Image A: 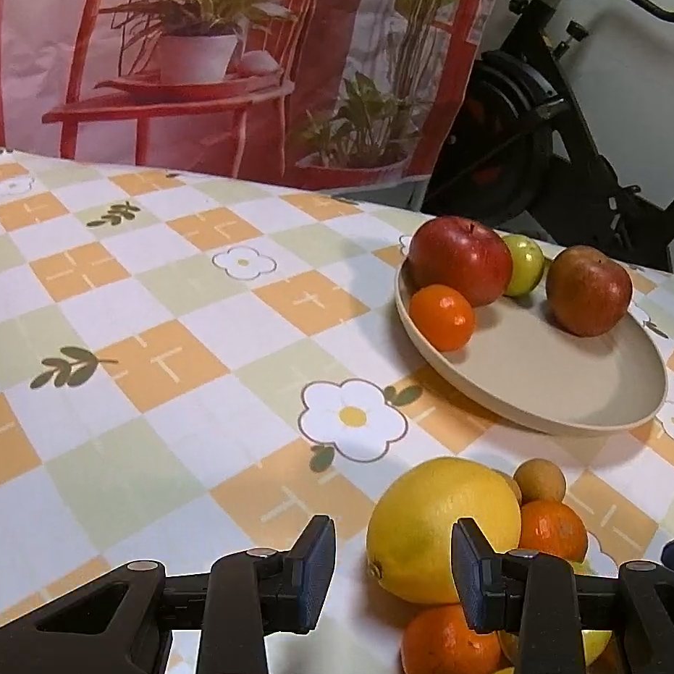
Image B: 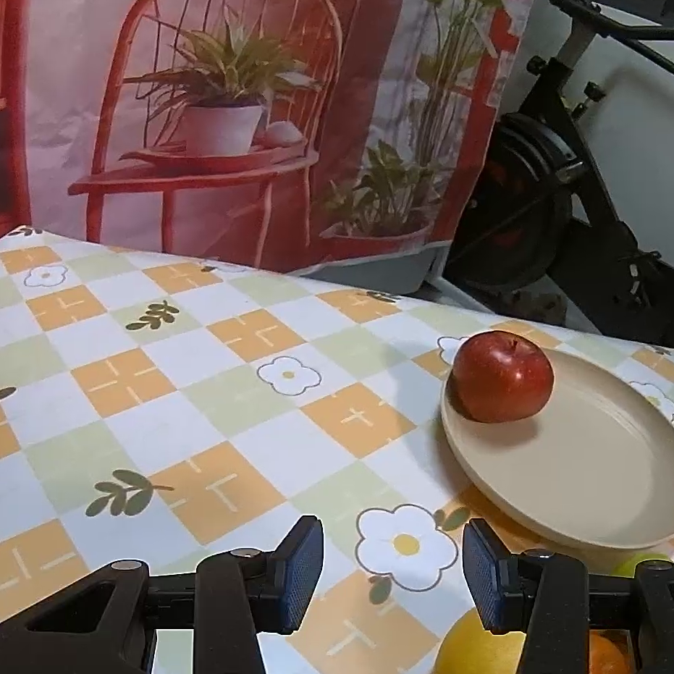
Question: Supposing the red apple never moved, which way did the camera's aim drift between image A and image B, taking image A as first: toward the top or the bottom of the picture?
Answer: The top.

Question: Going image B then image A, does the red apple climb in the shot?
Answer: Yes.

